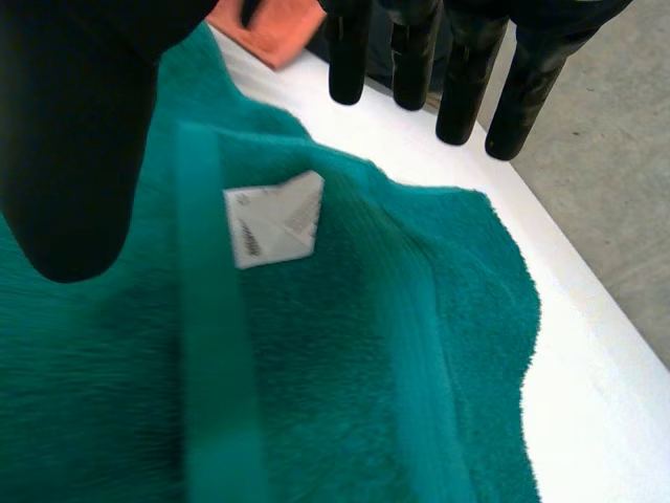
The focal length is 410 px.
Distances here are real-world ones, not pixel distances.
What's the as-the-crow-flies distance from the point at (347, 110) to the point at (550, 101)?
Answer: 17.5 in.
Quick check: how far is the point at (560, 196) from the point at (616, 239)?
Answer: 4.0 in.
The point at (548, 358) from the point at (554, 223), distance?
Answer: 14.6 in.
